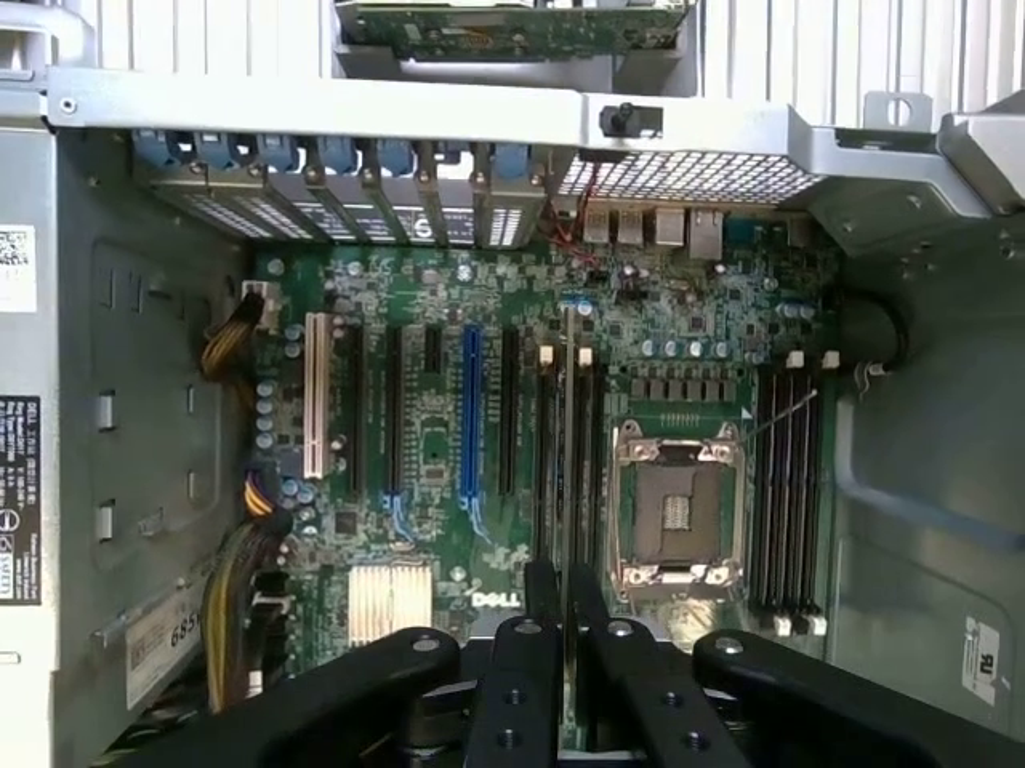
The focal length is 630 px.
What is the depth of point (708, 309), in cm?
34.9
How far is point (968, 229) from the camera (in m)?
0.233
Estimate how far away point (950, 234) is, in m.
0.242
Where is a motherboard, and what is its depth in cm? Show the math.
Location: (474, 412)
Edge pixels: (253, 461), (830, 425)
Apparent size = sqrt((830 - 253)^2 + (461 - 425)^2) = 578 px
Physical size ≈ 31.9 cm
Distance = focal length * physical size / apparent size = 630 * 31.9 / 578 = 34.8 cm
